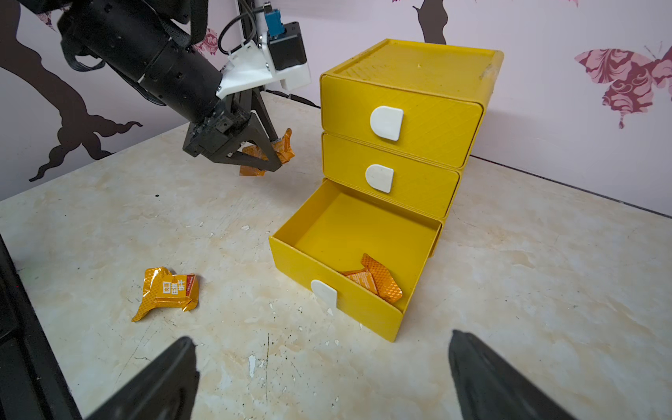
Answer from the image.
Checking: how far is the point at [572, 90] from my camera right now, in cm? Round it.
50 cm
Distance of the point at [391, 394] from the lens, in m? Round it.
0.29 m
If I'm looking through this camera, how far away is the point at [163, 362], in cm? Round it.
8 cm
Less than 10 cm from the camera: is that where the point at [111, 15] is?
No
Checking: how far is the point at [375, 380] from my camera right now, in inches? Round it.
12 in
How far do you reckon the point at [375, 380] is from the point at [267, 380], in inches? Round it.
5 in
